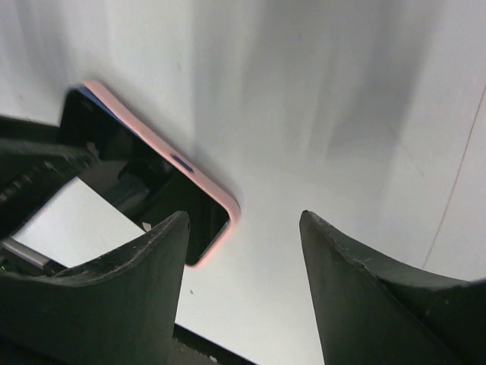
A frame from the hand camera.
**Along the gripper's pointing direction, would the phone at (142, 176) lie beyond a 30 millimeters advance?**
Yes.

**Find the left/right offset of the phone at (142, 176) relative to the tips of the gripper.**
73 millimeters left.

